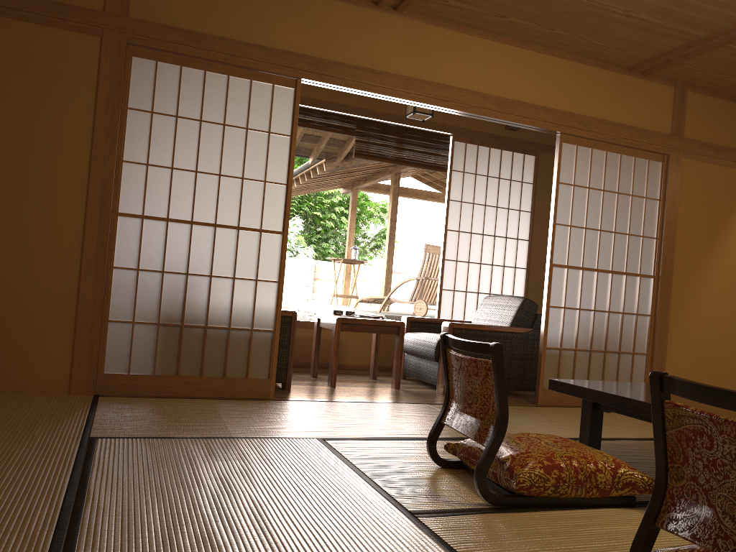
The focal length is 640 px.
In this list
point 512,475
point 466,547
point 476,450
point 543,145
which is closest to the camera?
point 466,547

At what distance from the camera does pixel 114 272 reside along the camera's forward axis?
625cm

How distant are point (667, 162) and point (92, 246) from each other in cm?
410

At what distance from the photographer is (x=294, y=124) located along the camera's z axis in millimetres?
3842

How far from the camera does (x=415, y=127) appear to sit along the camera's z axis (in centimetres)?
596

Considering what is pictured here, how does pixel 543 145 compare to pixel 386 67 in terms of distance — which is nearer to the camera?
pixel 386 67

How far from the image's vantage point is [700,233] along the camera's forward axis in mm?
4983

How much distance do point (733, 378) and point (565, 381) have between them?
306cm

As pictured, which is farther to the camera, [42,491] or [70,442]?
[70,442]

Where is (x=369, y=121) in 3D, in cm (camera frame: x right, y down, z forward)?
(1, -154, 585)

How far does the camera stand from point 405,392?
460 centimetres

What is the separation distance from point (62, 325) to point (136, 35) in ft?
5.34

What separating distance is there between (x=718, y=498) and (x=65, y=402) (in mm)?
2943

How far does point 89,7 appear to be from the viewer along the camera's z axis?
3421 millimetres

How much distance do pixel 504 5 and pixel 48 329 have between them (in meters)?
3.23

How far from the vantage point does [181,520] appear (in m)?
1.76

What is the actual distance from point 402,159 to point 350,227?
4.63m

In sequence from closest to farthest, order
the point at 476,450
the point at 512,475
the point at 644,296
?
the point at 512,475
the point at 476,450
the point at 644,296

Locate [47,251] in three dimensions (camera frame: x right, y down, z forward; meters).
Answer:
(-1.69, -0.19, 3.37)

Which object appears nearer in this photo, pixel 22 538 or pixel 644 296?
pixel 22 538

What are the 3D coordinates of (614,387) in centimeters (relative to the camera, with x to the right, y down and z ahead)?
(108, 43, 279)

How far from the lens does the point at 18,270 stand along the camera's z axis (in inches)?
131

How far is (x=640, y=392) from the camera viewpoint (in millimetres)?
2686
